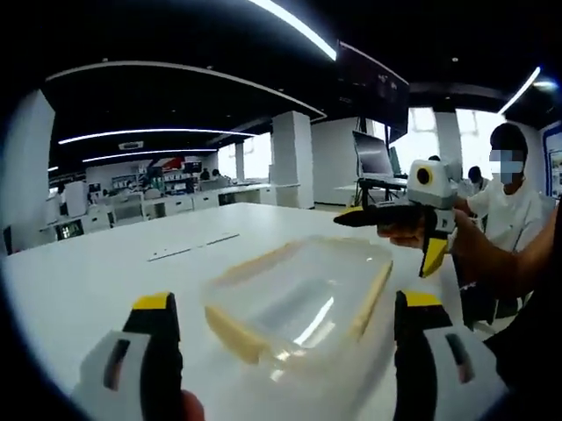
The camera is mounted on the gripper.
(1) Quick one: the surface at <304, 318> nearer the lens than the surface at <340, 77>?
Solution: Yes
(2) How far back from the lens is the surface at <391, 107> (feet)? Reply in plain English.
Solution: That's 2.6 ft.
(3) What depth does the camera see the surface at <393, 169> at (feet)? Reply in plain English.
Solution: 4.5 ft or so.
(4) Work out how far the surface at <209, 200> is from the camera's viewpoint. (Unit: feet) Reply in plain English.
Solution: Looks like 7.9 ft.
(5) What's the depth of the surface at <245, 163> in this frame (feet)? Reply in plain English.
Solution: Somewhere near 19.3 ft.
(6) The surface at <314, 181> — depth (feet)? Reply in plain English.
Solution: Depth: 16.9 ft.
